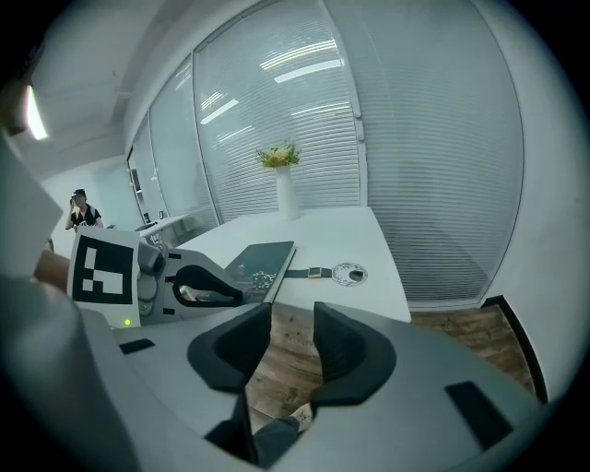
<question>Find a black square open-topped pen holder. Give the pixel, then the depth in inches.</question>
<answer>black square open-topped pen holder not found</answer>
<question>Point to the notebook, then give the depth in inches.</question>
<answer>263,258, 11.9 inches</answer>
